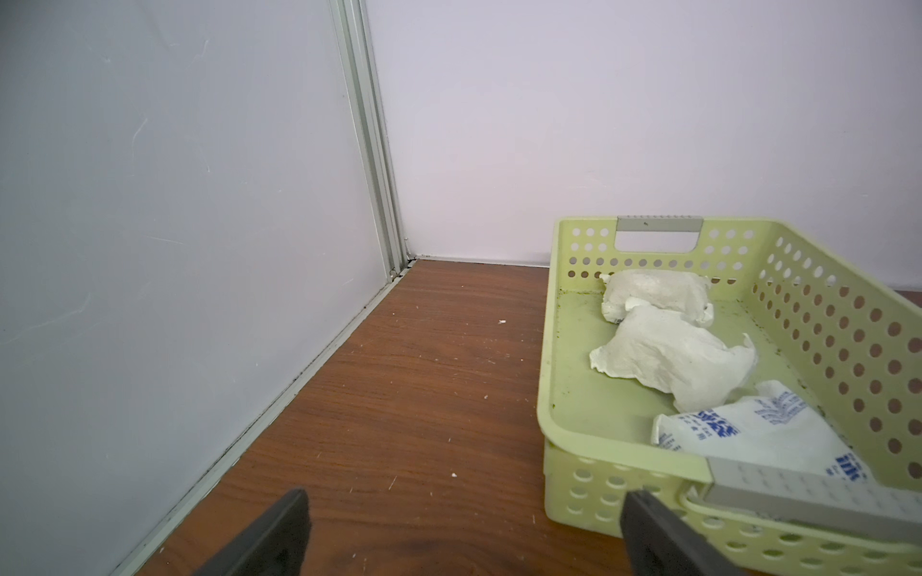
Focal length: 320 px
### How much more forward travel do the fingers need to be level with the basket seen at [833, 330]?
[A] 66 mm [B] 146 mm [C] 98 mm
B

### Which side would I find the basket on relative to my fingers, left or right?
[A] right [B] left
A

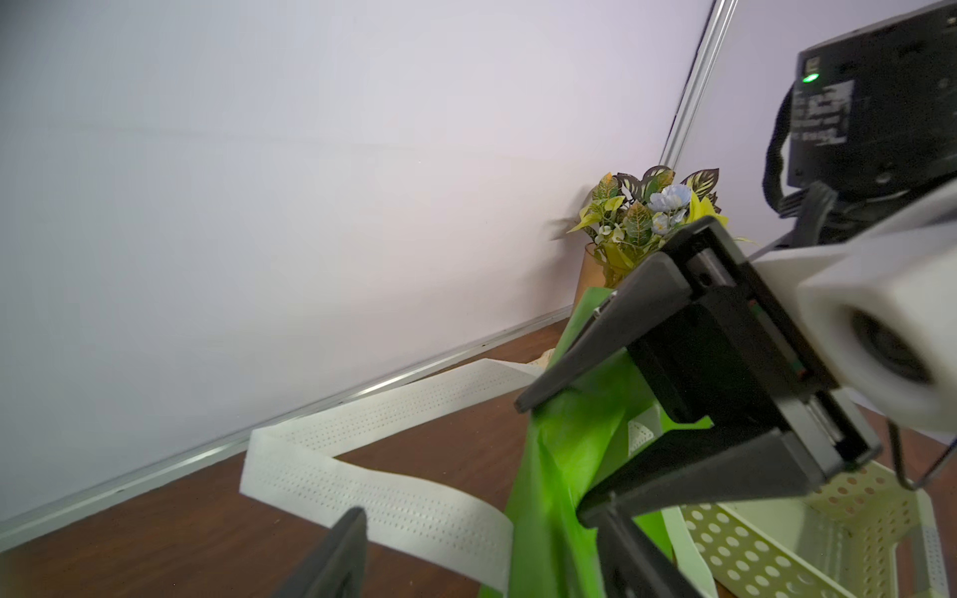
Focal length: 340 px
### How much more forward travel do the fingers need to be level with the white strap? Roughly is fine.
10 mm

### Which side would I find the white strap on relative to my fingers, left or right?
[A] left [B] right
A

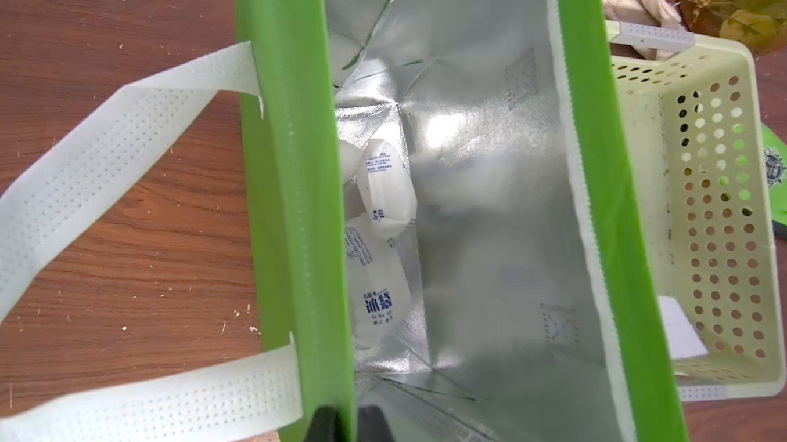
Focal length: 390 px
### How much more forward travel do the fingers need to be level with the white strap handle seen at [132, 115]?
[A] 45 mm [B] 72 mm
A

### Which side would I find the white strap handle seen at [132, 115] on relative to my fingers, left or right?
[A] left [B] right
A

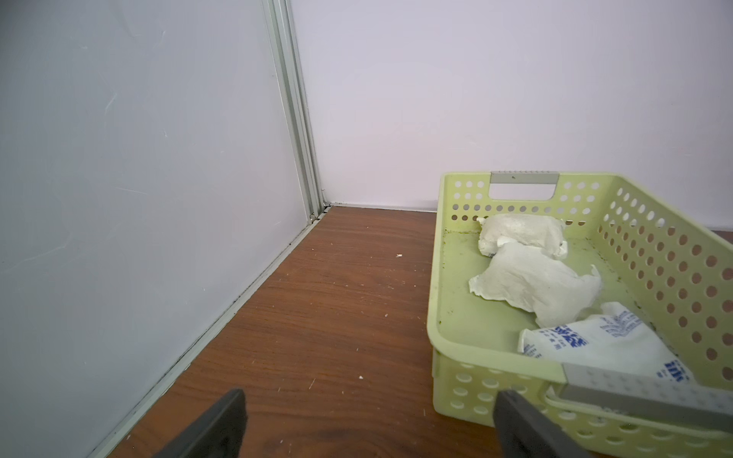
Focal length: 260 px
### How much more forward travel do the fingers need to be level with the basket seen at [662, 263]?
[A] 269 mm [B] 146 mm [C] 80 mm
B

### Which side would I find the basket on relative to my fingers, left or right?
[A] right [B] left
A

